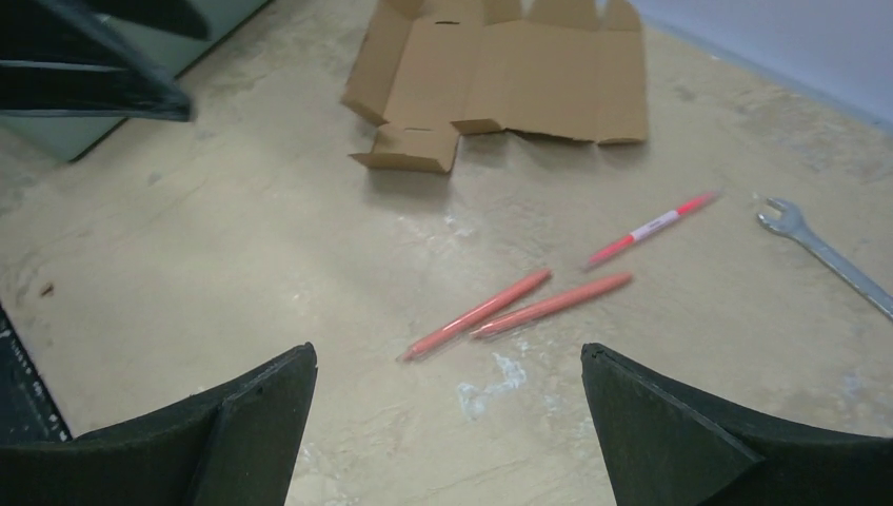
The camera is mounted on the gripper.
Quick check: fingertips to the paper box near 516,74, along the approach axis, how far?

Around 16.6 inches

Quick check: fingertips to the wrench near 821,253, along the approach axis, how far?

Around 7.2 inches

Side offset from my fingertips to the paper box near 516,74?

2.8 inches to the right

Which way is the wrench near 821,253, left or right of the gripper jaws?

Right

